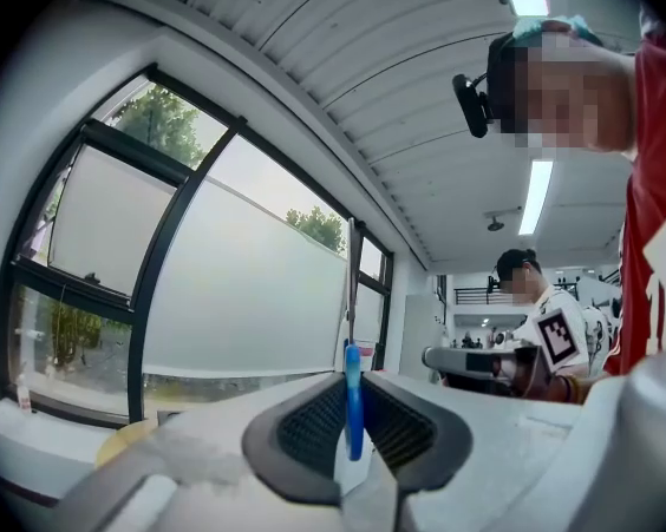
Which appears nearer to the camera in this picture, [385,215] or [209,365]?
[209,365]

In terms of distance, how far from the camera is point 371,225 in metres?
2.201

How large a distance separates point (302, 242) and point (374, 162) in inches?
42.40

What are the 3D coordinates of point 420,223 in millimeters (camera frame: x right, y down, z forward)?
(1229, -617, 2323)

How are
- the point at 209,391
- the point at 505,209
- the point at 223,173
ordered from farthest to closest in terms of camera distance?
the point at 505,209, the point at 223,173, the point at 209,391

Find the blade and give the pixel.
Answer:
(351, 276)

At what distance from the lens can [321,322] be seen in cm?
161.6

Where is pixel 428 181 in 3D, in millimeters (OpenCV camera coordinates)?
(992, -923, 1665)

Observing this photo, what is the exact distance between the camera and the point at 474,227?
204.4cm

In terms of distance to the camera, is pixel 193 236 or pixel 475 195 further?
pixel 475 195

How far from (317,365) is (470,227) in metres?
2.606

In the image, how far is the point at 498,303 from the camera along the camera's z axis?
4750 millimetres

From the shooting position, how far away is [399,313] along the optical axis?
89.26 inches

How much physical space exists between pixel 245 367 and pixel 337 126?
79.65 inches

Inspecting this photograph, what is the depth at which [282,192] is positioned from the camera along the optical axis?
1.444 metres

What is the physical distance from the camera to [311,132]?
1.268 m

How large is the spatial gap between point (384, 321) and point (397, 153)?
2.044m

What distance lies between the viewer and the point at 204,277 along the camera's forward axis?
3.172ft
